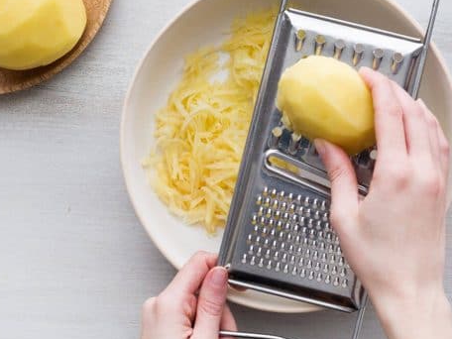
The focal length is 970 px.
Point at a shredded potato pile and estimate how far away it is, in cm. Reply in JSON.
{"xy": [209, 123], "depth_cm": 66.7}
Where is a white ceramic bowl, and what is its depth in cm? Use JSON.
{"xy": [212, 32], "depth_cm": 68.3}
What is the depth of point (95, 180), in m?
0.696
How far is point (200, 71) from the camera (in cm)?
68.0
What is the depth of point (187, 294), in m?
0.606
